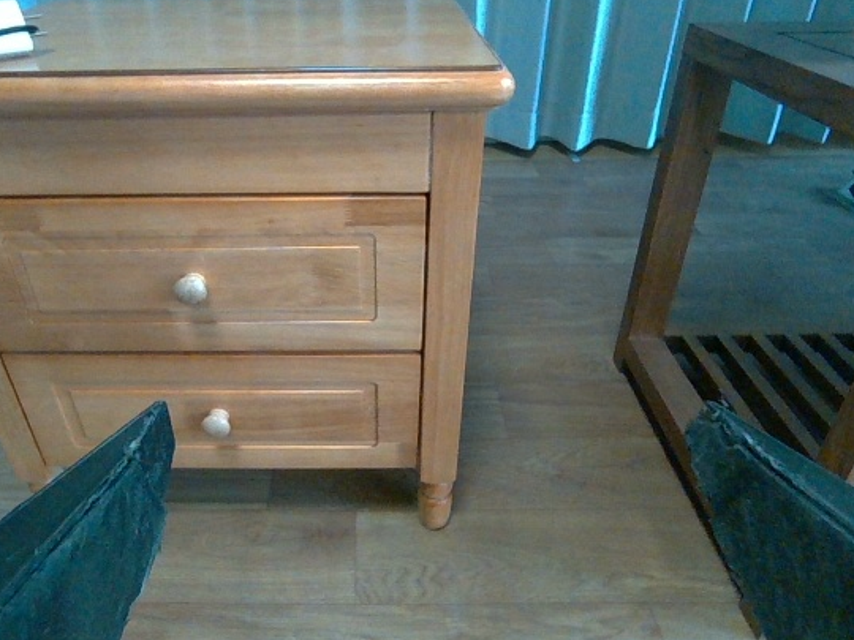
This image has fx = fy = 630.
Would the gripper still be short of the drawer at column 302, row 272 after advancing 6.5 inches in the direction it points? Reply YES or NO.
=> YES
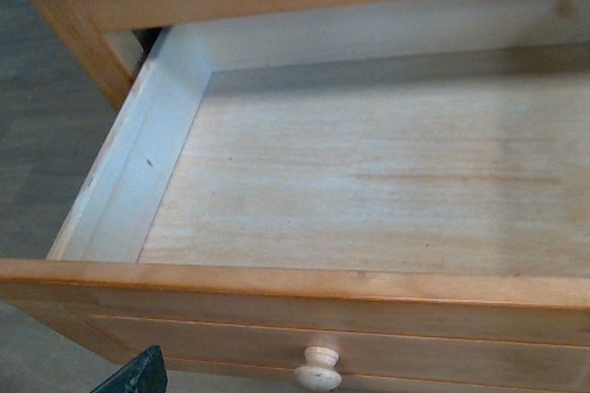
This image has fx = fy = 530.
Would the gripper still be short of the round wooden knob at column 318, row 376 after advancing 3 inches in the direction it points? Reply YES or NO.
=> YES
